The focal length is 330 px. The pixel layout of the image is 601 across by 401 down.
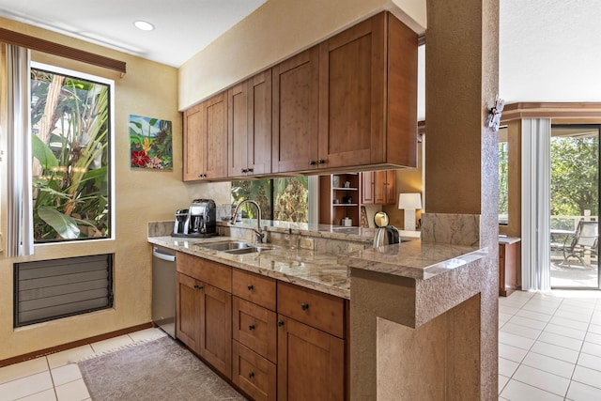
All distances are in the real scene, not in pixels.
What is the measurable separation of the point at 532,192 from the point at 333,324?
4484 millimetres

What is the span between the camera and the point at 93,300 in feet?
10.1

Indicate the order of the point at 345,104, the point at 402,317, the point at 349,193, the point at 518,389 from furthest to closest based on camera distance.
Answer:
the point at 349,193 > the point at 518,389 > the point at 345,104 > the point at 402,317

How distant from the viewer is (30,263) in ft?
8.99

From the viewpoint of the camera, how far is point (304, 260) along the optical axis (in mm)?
2119

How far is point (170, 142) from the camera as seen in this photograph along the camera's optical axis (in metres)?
3.52

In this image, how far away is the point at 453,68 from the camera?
1621 millimetres

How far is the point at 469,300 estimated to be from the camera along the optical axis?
5.01ft

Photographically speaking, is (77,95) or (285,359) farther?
(77,95)

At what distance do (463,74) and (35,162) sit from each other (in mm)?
3323

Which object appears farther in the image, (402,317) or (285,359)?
(285,359)

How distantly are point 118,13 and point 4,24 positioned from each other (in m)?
0.93

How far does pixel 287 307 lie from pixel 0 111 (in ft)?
8.86

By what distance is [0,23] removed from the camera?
8.37 feet

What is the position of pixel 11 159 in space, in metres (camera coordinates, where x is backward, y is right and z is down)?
(-2.50, -2.22, -0.32)

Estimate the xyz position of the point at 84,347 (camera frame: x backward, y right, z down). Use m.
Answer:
(-2.89, -1.91, 1.31)

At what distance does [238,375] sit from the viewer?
2109 mm

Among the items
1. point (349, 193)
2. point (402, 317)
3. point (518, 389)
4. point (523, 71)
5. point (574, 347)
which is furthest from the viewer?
point (349, 193)

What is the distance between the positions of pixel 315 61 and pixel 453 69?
84 cm

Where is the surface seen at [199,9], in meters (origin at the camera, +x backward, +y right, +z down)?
(-2.50, -0.78, -1.46)

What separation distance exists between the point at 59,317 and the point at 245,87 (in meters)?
2.58

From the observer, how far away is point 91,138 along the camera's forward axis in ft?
10.2

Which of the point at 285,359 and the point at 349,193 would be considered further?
the point at 349,193
